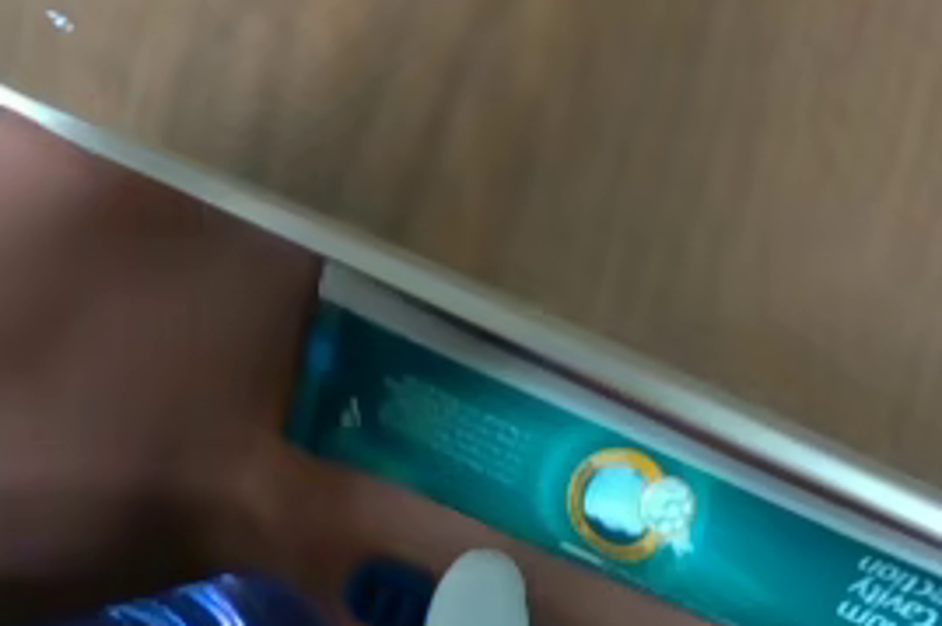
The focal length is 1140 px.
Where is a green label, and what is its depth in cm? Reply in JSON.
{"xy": [793, 606], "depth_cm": 14.3}
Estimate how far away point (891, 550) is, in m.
0.137
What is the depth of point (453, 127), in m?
0.193
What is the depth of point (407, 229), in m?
0.195
